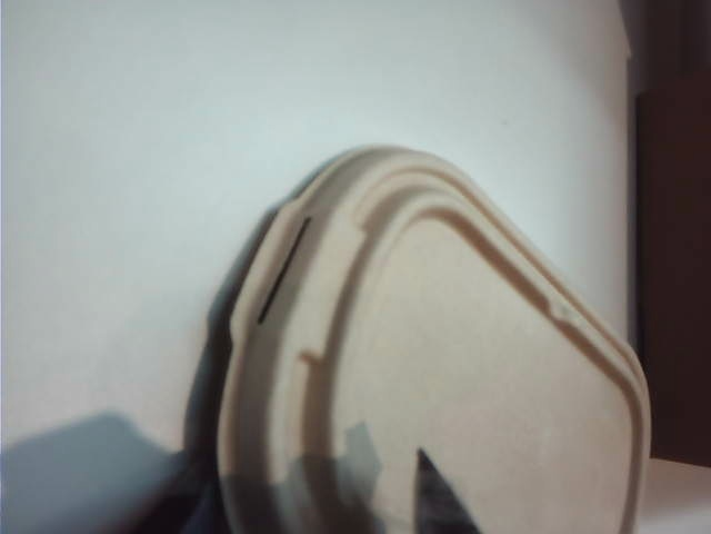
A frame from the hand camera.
The lid sits 45 mm from the gripper's fingertips.
